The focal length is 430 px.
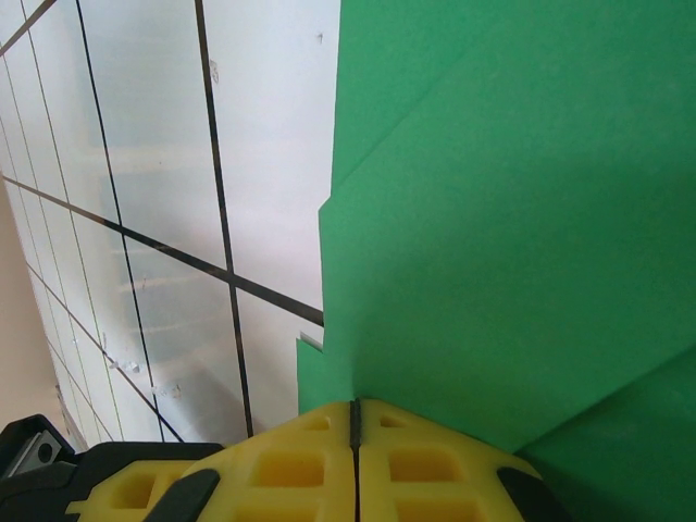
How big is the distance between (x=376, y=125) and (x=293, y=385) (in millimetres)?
74

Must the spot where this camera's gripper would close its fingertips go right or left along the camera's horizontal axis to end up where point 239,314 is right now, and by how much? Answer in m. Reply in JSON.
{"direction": "left", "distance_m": 0.034}

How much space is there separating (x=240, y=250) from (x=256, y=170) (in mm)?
25

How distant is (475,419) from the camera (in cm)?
7.1

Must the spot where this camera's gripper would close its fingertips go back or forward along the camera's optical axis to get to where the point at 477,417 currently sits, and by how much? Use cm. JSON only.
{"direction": "back", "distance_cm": 2.2}

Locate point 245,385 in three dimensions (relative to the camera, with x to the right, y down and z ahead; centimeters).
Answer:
(-3.3, 3.9, 13.8)

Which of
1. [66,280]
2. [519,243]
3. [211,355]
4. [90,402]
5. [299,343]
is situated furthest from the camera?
[90,402]

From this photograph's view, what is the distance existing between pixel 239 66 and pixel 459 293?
0.073 metres

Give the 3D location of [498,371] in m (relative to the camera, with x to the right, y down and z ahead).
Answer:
(0.023, 0.016, 0.066)

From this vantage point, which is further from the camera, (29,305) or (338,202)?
(29,305)

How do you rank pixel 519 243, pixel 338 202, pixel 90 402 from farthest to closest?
pixel 90 402, pixel 338 202, pixel 519 243

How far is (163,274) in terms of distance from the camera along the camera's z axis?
16.9 centimetres

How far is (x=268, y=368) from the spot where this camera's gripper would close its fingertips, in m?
0.040

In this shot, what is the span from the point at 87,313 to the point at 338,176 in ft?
0.959

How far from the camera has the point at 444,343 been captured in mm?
72

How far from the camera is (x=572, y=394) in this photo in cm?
5.8

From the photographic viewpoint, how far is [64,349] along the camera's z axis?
0.443 m

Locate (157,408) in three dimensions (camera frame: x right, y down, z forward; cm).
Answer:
(-10.1, 7.6, 22.6)

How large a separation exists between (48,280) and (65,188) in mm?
196

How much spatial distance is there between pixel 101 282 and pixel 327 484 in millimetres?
238

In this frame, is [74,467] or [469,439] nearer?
[469,439]

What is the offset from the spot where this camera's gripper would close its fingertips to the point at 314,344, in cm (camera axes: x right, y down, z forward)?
(-1.0, -1.5, 1.1)

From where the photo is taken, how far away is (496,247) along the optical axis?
0.061m

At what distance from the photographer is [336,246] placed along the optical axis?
0.286ft

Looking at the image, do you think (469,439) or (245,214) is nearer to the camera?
(469,439)

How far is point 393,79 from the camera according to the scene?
6.7 centimetres

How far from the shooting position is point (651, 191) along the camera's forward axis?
0.151ft
